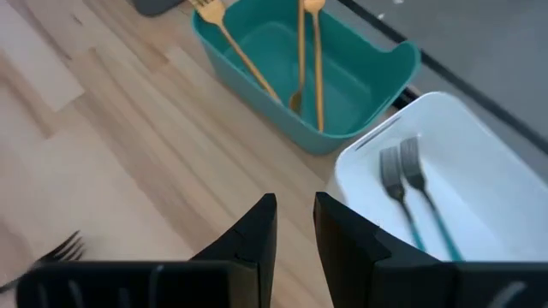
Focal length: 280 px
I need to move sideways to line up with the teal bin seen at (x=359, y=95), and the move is 94 millimeters right.
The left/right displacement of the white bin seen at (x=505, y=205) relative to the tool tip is 199 millimeters right.
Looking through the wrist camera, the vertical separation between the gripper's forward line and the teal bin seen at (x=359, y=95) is 7 millimeters up.
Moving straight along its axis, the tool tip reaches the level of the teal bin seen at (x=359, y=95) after 238 millimeters.
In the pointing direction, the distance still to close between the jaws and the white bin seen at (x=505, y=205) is 120 millimeters.
